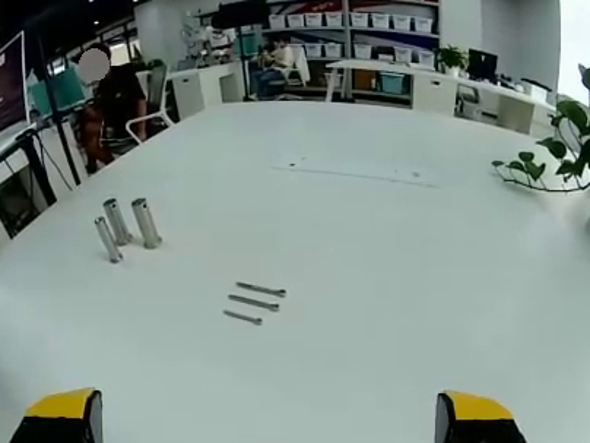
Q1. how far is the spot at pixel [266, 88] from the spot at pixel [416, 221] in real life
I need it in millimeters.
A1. Approximately 4142 mm.

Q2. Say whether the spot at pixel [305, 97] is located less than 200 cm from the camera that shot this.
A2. No.

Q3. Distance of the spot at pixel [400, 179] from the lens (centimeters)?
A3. Approximately 50.3 cm.

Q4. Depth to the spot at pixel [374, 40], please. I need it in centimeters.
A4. Approximately 431.8 cm.

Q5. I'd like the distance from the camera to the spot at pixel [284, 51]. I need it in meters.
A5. Approximately 4.178 m.

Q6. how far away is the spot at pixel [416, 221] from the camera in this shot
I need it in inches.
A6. Approximately 15.5 in.

